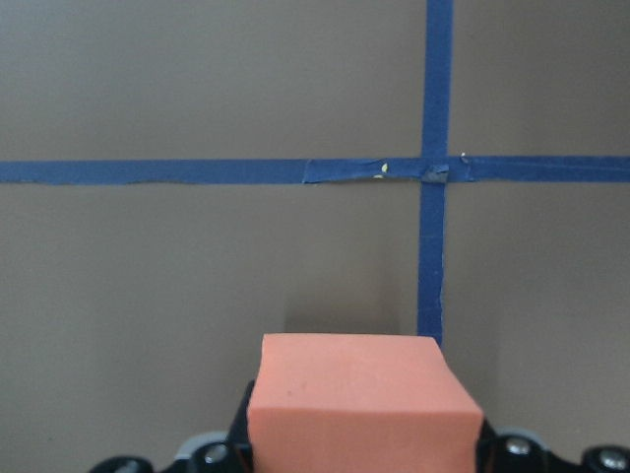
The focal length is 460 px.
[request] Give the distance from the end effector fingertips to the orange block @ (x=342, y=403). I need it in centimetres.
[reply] 3.8
